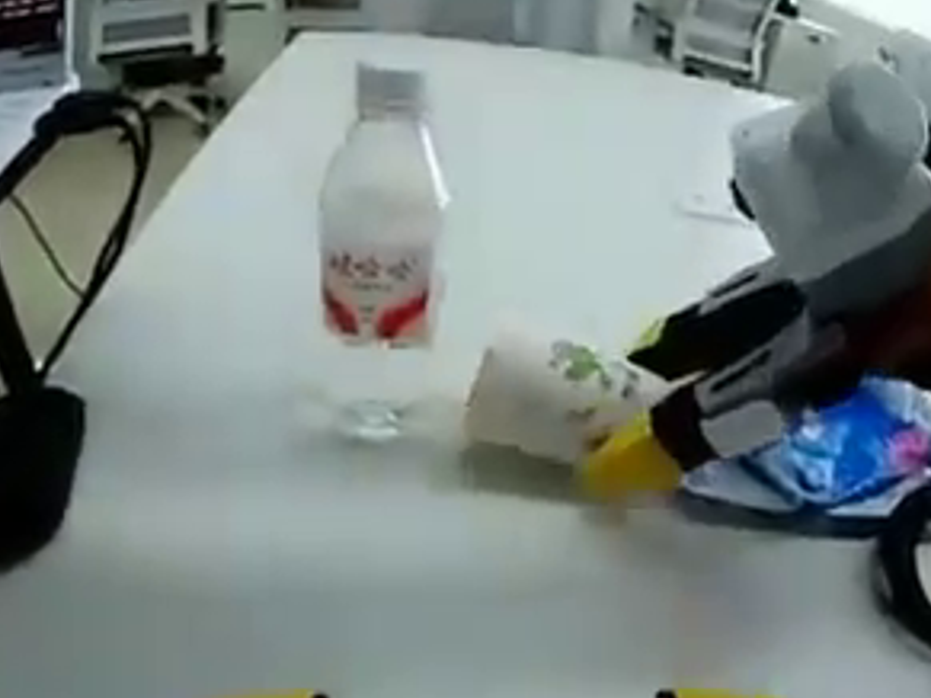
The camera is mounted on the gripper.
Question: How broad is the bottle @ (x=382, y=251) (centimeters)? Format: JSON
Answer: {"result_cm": 4.5}

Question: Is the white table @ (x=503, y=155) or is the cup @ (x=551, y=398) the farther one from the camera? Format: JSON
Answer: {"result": "white table"}

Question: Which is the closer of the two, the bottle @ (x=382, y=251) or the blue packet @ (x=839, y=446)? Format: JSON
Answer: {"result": "bottle"}

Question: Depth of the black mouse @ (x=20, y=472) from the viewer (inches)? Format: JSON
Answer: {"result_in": 9.9}

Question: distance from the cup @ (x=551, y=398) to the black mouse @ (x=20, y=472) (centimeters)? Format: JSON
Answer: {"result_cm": 24.4}

